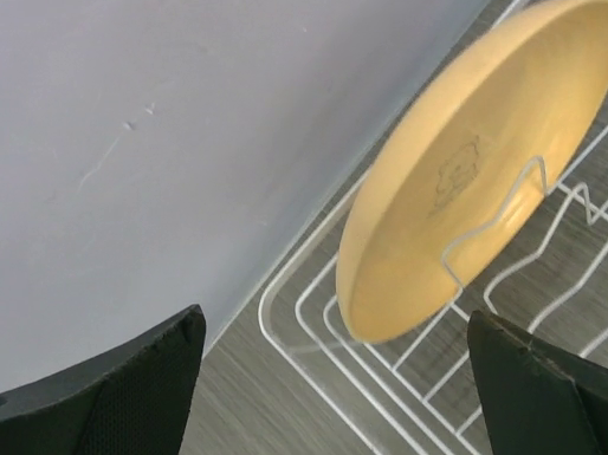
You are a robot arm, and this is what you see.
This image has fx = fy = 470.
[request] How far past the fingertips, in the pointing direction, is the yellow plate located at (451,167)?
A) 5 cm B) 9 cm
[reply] B)
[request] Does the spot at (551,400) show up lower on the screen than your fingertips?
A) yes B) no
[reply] A)
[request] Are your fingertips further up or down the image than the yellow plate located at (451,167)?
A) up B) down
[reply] B)
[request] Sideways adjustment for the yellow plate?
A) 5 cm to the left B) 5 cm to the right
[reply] B)
